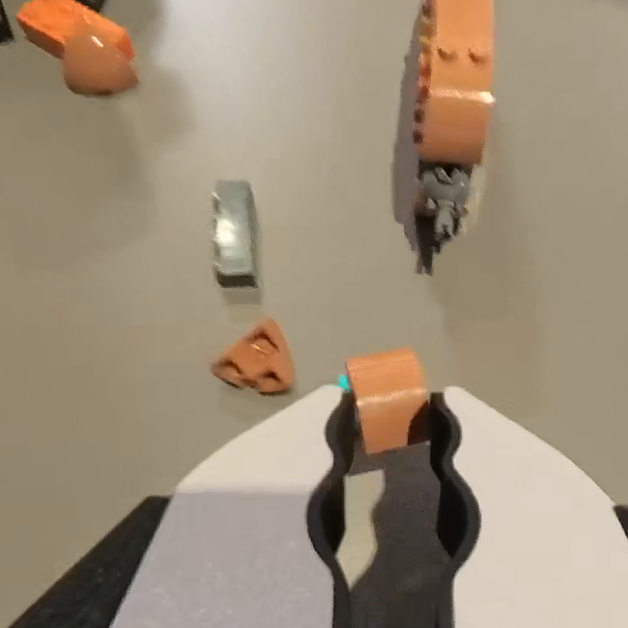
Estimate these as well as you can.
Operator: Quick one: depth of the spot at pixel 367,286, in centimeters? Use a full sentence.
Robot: In this image, the depth of the spot at pixel 367,286 is roughly 19.8 cm.
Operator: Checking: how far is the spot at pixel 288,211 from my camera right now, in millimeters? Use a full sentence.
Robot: The spot at pixel 288,211 appears at a camera distance of 213 mm.
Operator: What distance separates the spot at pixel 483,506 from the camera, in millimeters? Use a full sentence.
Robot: Looking through the camera, the spot at pixel 483,506 is about 88 mm away.
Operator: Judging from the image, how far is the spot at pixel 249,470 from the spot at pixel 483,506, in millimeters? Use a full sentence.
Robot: The segment joining the spot at pixel 249,470 and the spot at pixel 483,506 has a length of 37 mm.
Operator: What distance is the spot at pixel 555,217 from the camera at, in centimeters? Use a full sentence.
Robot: The spot at pixel 555,217 lies at roughly 20.7 cm from the camera.
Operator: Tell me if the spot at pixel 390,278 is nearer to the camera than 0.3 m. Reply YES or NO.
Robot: YES
